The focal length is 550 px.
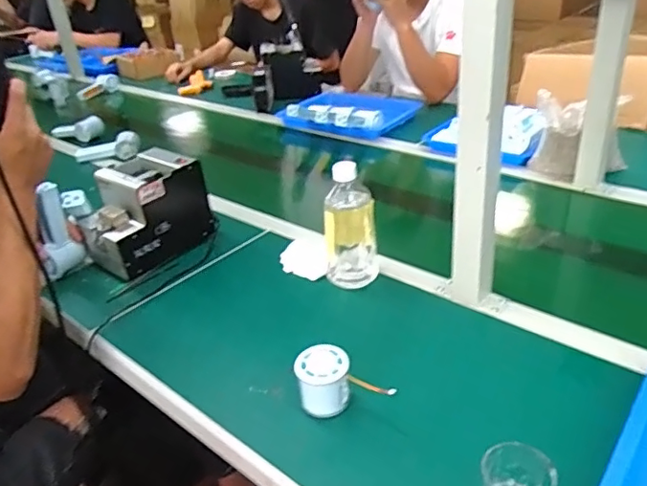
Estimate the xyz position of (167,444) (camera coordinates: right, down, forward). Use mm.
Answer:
(-358, 463, 1269)

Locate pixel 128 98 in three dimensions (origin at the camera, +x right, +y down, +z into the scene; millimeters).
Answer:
(-726, -541, 2058)

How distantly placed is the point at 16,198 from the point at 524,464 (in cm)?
67.0

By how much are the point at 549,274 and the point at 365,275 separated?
537mm

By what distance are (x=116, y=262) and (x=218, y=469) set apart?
656 mm

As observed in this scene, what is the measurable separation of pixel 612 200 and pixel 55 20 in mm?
1949

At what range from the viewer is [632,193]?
0.993m

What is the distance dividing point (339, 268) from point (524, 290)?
0.556 metres

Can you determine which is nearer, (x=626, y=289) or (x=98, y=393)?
(x=98, y=393)

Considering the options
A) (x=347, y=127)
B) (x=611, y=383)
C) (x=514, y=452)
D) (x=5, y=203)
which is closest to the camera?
(x=514, y=452)

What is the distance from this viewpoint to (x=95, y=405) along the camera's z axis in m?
0.910

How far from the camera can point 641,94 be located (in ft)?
4.106

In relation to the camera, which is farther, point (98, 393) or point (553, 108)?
point (553, 108)

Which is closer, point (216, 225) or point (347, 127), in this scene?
point (216, 225)

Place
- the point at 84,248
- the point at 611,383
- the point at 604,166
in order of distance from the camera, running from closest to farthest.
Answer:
the point at 611,383, the point at 84,248, the point at 604,166

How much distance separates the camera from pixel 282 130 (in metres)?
1.545

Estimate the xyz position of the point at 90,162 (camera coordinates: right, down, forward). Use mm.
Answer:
(-564, -196, 1335)

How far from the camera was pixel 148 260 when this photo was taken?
877mm

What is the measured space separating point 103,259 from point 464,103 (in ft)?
2.018

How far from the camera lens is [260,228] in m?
0.989

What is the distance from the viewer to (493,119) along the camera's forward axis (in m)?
0.633

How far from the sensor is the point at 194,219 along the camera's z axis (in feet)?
3.038

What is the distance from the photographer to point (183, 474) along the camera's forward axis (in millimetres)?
1273
